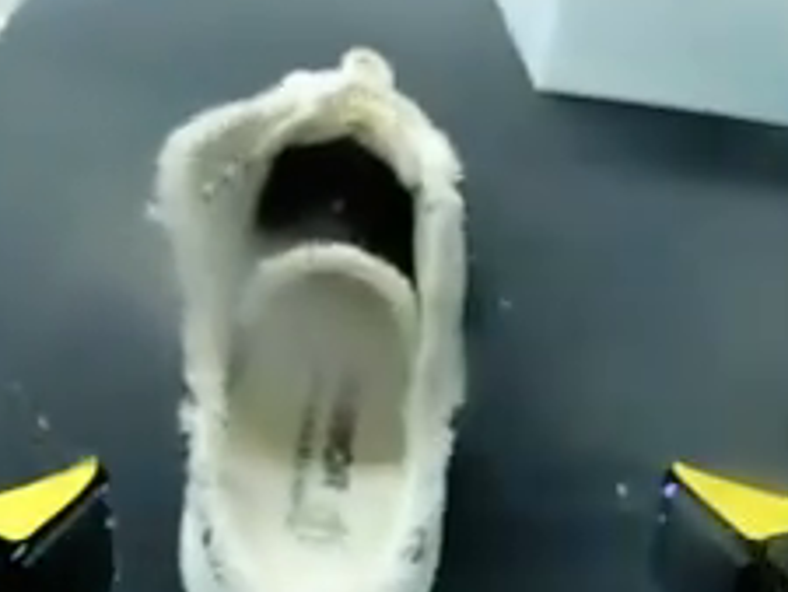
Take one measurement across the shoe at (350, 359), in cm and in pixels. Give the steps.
True size ≈ 7.9 cm
Edge pixels: (184, 374), (463, 350)
Apparent size = √((463 − 184)² + (374 − 350)²) = 280 px
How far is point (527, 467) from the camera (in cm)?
25.6
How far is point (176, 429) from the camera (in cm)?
24.7
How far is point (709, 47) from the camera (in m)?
0.454
